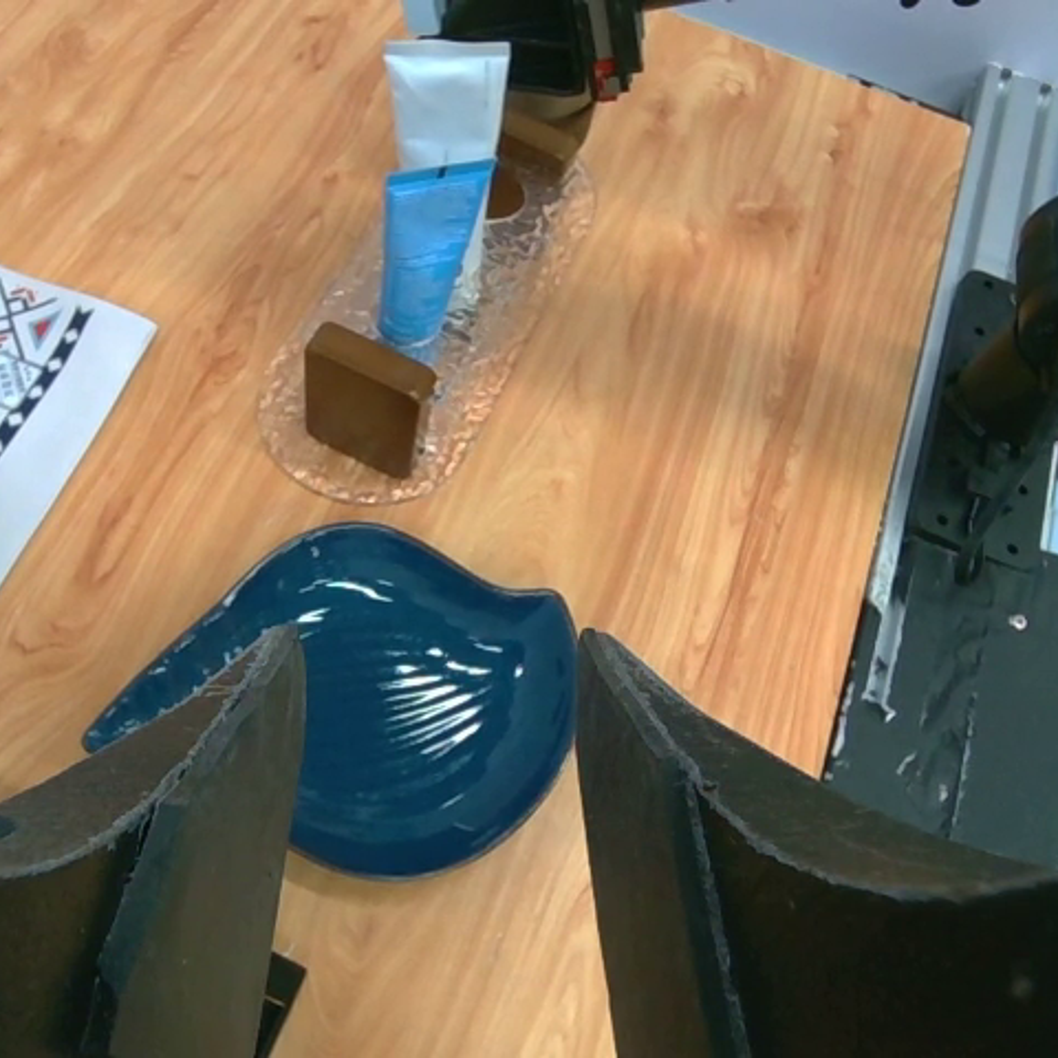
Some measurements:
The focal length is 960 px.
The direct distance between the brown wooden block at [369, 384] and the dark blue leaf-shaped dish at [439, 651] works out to 4.9 in.
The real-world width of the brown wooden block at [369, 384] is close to 2.4 in.
